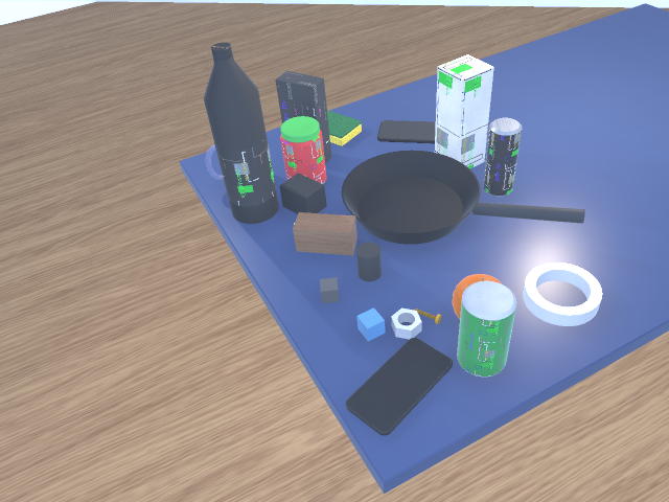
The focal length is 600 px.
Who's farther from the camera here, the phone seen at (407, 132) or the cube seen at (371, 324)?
the phone
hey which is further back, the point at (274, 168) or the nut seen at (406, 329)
the point at (274, 168)
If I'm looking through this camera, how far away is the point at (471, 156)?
~1.137 m
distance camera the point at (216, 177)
~1.142 m
